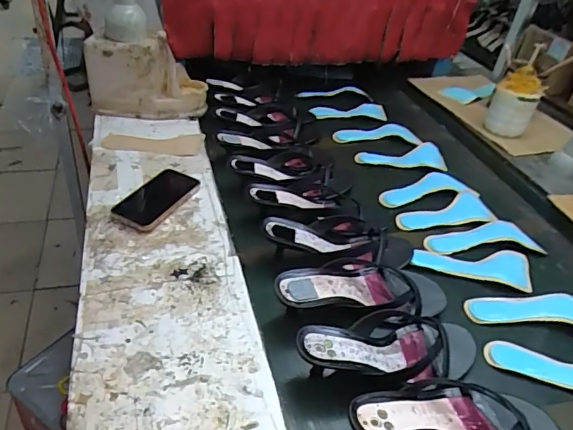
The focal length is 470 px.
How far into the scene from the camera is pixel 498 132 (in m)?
1.210

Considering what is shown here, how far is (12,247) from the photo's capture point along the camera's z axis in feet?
5.748

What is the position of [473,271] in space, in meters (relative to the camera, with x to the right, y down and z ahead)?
(0.298, 0.090, 0.783)

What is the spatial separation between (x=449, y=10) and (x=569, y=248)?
2.676 feet

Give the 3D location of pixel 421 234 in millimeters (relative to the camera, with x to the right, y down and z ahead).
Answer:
(235, 34, 848)

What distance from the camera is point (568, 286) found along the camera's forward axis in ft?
2.566

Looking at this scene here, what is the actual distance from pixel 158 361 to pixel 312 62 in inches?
38.20

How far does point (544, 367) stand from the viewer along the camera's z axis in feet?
2.135

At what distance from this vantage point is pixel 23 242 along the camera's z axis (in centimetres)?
177.9

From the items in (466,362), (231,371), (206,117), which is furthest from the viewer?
(206,117)

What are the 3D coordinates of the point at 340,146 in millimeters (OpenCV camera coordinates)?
(122, -157, 1092)

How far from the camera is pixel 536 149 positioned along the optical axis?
46.67 inches

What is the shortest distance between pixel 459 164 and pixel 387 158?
168 mm

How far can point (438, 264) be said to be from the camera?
791 millimetres

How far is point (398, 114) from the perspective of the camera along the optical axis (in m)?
1.282

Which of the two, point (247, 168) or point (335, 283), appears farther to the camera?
point (247, 168)

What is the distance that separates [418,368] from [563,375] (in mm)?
217

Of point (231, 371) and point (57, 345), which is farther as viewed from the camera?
point (57, 345)

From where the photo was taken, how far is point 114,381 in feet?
1.720

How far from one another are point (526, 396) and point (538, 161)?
64.2 centimetres

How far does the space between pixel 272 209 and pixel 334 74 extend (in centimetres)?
70.8

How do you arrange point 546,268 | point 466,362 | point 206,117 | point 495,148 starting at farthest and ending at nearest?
point 495,148 > point 206,117 > point 546,268 > point 466,362

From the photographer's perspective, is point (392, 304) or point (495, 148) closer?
point (392, 304)
